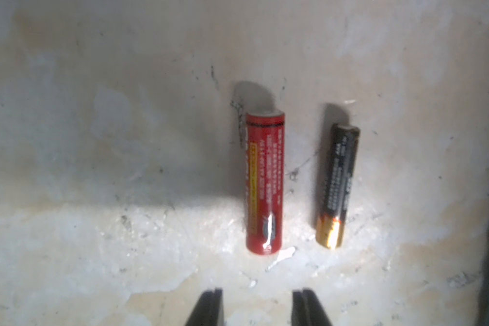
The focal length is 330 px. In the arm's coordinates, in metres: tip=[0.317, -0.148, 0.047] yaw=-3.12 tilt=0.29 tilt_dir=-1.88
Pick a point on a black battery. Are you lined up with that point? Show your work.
Black battery: at (337, 186)
Going straight down, the gripper lands at: (260, 262)
Offset right in the image ≈ 0.028 m
Offset up in the image ≈ 0.024 m
Image right, in the arm's axes = (cos(yaw), sin(yaw)) = (cos(-3.12), sin(-3.12)) = (-1.000, -0.022)
Image up, in the arm's axes = (-sin(yaw), cos(yaw)) = (0.022, -1.000)
Move = offset right × image right + offset up × image up = 0.028 × (-1.000, -0.022) + 0.024 × (0.022, -1.000) = (-0.027, -0.025) m
Target = tip + move = (0.317, -0.148) + (-0.027, -0.025) = (0.290, -0.173) m
Distance to move = √((-0.027)² + (-0.025)²) = 0.037 m
Lined up (within 0.02 m)? 0.037 ≥ 0.02, so no
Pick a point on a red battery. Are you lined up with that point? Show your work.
Red battery: at (265, 182)
Going straight down, the gripper lands at: (260, 262)
Offset right in the image ≈ 0.002 m
Offset up in the image ≈ 0.028 m
Image right, in the arm's axes = (cos(yaw), sin(yaw)) = (cos(-3.12), sin(-3.12)) = (-1.000, -0.022)
Image up, in the arm's axes = (-sin(yaw), cos(yaw)) = (0.022, -1.000)
Move = offset right × image right + offset up × image up = 0.002 × (-1.000, -0.022) + 0.028 × (0.022, -1.000) = (-0.001, -0.028) m
Target = tip + move = (0.317, -0.148) + (-0.001, -0.028) = (0.316, -0.176) m
Distance to move = √((-0.001)² + (-0.028)²) = 0.028 m
Lined up (within 0.02 m)? 0.028 ≥ 0.02, so no
